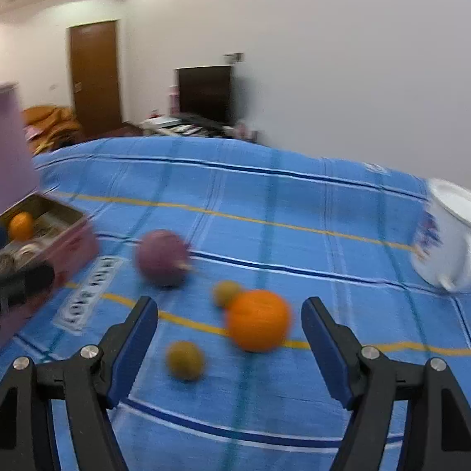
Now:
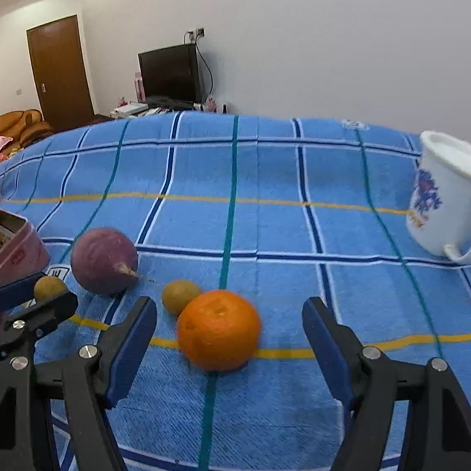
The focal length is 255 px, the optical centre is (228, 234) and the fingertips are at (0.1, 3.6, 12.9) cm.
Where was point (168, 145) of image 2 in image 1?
[214, 167]
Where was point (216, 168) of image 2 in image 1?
[257, 194]
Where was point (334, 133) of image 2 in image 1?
[359, 175]
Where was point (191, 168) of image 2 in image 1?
[234, 190]
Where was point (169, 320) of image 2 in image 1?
[215, 312]
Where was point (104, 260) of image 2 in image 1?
[169, 256]
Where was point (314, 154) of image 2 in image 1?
[341, 192]
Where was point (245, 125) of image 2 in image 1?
[282, 159]
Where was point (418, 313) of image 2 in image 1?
[413, 329]
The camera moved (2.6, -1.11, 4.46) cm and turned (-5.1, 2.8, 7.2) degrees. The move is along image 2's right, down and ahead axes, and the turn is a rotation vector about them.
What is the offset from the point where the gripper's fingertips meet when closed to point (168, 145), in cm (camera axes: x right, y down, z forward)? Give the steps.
Same point in image 1: (214, 167)
Lens distortion: too large to triangulate
Depth by eye ≈ 29.9 cm
Right of the camera ≈ -7.5 cm
Down from the camera ≈ -11.0 cm
From the fingertips = (right, down, depth) - fingertips = (-7.5, -11.0, 29.9) - (0.1, 3.6, 12.9) = (-7.6, -14.6, 17.0) cm
Between the fingers? no
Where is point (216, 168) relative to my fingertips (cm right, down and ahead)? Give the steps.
Same point in image 1: (257, 194)
Lens distortion: too large to triangulate
Depth by eye ≈ 28.7 cm
Right of the camera ≈ -1.4 cm
Down from the camera ≈ -7.6 cm
From the fingertips = (right, down, depth) - fingertips = (-1.4, -7.6, 28.7) - (0.1, 3.6, 12.9) = (-1.5, -11.2, 15.8) cm
Between the fingers? no
